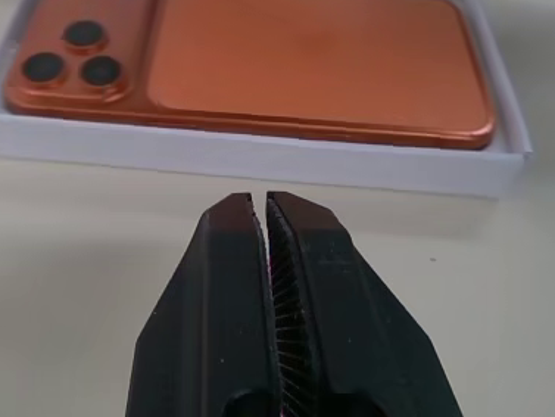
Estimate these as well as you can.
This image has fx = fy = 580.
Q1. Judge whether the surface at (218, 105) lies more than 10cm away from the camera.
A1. yes

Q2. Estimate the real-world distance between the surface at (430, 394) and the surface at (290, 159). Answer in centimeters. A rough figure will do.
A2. 13cm

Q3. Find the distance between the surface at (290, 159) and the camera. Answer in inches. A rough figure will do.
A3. 7in

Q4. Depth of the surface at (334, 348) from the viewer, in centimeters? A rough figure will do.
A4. 6cm

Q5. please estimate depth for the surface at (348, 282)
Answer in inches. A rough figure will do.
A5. 3in

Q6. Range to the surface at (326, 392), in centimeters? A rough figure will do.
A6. 6cm

